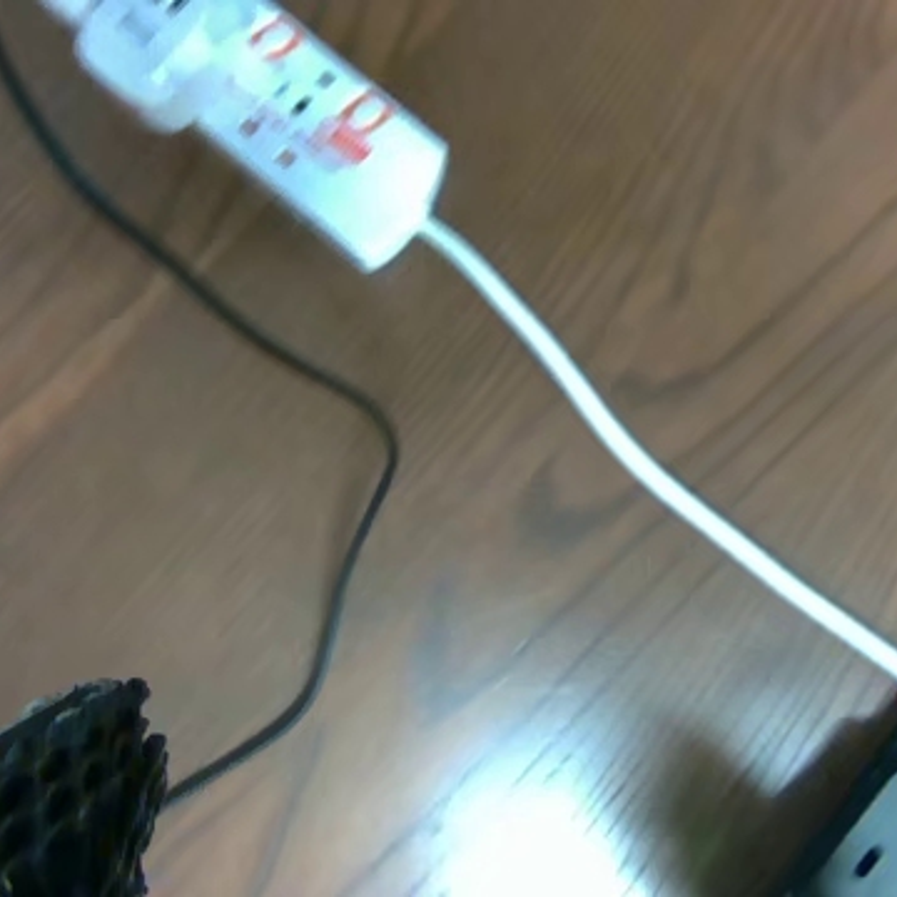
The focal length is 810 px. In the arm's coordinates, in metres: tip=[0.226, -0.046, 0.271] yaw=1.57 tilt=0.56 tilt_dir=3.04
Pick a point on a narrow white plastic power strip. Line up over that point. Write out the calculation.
Narrow white plastic power strip: at (218, 66)
Going straight down, the gripper lands at: (487, 601)
Error right in the picture ≈ -0.119 m
Error up in the picture ≈ 0.229 m
Picture right, in the arm's axes = (cos(yaw), sin(yaw)) = (cos(1.57), sin(1.57)) = (0.001, 1.000)
Picture up, in the arm's axes = (-sin(yaw), cos(yaw)) = (-1.000, 0.001)
Move = error right × picture right + error up × picture up = -0.119 × (0.001, 1.000) + 0.229 × (-1.000, 0.001) = (-0.229, -0.119) m
Goal = tip + move = (0.226, -0.046) + (-0.229, -0.119) = (-0.003, -0.165) m
Distance to move = √((-0.229)² + (-0.119)²) = 0.258 m
Lined up already (within 0.02 m)? 0.258 ≥ 0.02, so no
